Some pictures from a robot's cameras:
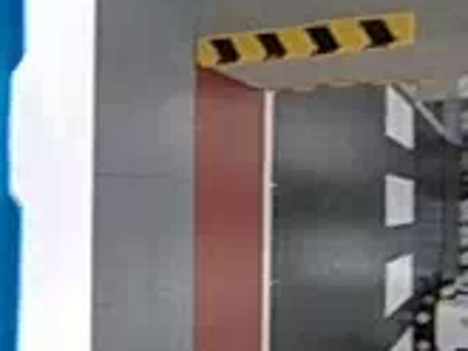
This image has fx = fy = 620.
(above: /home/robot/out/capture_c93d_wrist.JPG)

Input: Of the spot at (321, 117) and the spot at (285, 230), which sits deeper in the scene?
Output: the spot at (321, 117)
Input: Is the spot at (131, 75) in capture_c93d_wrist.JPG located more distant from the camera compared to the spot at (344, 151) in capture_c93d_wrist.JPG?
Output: no
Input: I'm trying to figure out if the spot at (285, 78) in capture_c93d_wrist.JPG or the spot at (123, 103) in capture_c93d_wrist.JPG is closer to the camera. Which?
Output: the spot at (123, 103) in capture_c93d_wrist.JPG
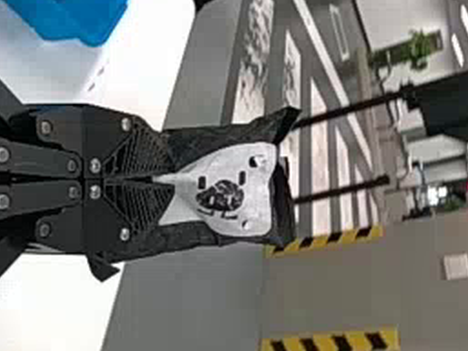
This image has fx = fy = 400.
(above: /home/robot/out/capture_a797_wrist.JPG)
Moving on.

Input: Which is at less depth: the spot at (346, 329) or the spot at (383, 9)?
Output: the spot at (346, 329)
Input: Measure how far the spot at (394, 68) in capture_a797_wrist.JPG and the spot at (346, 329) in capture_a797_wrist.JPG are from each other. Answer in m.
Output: 9.05 m
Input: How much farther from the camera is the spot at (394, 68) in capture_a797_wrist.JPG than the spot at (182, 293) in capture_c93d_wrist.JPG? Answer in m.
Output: 7.14 m
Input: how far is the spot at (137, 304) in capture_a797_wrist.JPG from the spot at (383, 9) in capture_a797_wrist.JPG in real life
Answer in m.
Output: 9.65 m
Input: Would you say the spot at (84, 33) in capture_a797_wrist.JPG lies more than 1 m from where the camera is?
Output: no
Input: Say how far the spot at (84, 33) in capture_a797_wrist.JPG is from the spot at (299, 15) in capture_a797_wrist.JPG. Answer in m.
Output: 5.05 m
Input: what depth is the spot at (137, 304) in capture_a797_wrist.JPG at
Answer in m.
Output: 1.62 m
